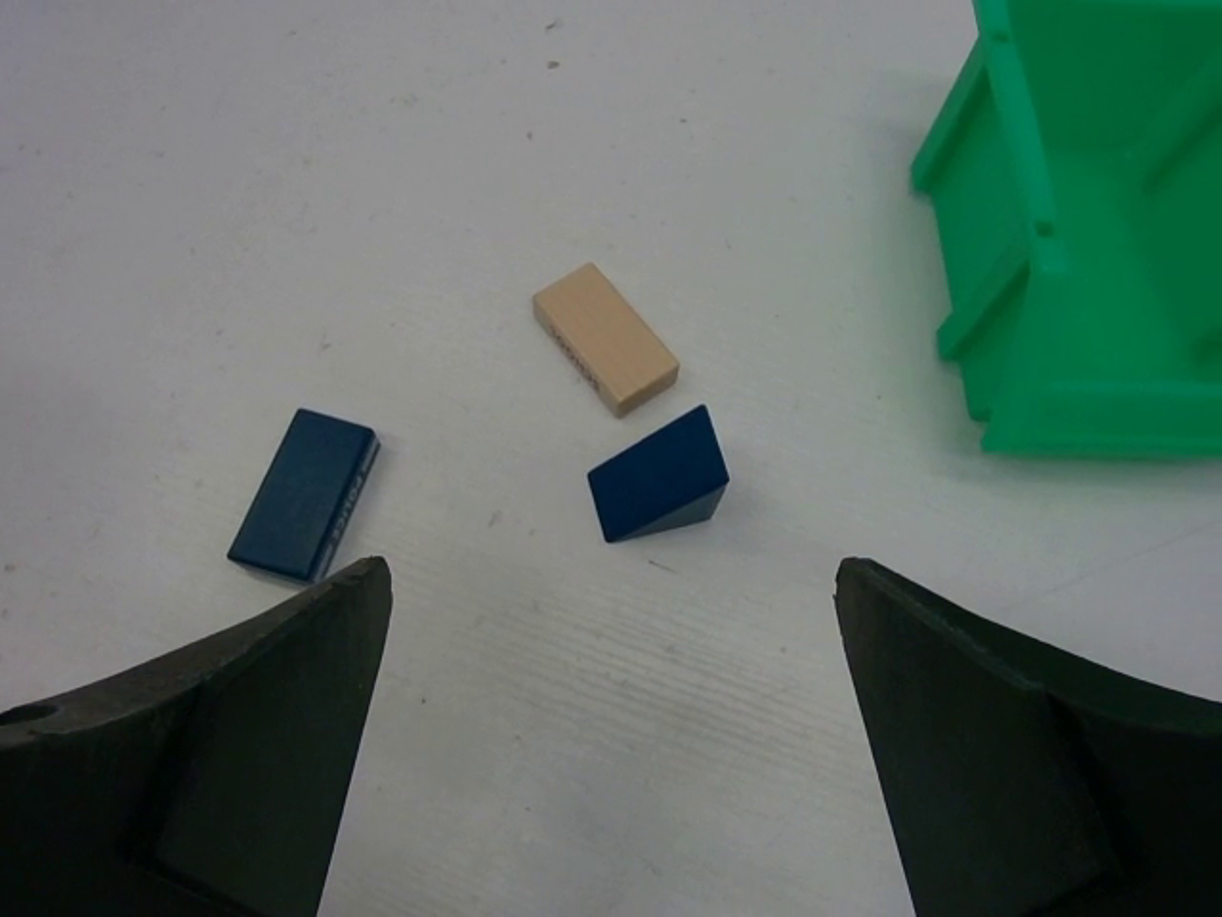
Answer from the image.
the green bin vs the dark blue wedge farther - the green bin
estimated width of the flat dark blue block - 0.032 m
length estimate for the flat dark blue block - 0.057 m
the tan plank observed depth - 0.286 m
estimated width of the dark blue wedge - 0.033 m
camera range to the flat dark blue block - 0.258 m
